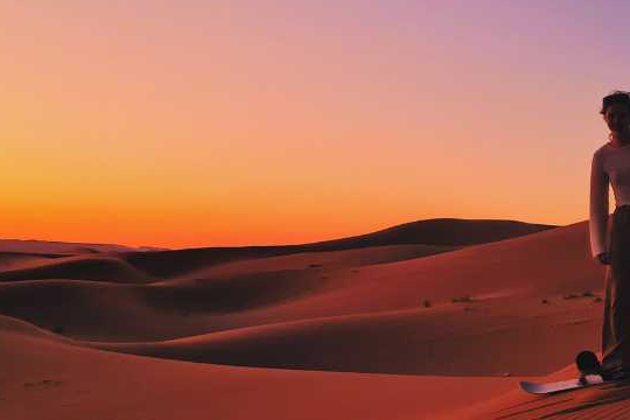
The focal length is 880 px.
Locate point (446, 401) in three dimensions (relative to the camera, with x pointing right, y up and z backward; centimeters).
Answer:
(188, -276, -1239)

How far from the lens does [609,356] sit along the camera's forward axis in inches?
299

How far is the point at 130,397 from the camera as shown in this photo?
47.4 ft

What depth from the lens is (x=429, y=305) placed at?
3275 centimetres

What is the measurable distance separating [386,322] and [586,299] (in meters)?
6.57

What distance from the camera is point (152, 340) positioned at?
121ft

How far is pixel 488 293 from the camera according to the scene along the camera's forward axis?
1357 inches

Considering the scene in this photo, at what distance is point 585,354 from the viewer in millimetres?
7773

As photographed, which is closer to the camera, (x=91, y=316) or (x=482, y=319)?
(x=482, y=319)

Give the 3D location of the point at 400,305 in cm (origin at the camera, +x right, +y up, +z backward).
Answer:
(369, -409, -3737)

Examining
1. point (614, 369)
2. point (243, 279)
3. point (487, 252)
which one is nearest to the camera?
point (614, 369)

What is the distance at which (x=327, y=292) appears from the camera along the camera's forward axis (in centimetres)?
4638

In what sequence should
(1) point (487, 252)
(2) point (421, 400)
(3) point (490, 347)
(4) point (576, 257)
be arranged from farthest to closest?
(1) point (487, 252)
(4) point (576, 257)
(3) point (490, 347)
(2) point (421, 400)

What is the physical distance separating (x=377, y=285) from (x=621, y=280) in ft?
116

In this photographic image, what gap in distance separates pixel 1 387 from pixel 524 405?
1021cm

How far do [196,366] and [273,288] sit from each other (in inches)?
1303

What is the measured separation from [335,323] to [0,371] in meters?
12.3

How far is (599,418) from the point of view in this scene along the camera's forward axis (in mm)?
6271

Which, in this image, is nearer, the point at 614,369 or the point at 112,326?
the point at 614,369

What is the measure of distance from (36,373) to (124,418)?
3968mm

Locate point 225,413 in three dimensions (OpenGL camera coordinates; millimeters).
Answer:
(-1316, -3024, -13038)

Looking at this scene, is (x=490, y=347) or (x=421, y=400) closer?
(x=421, y=400)

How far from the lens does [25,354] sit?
58.7ft
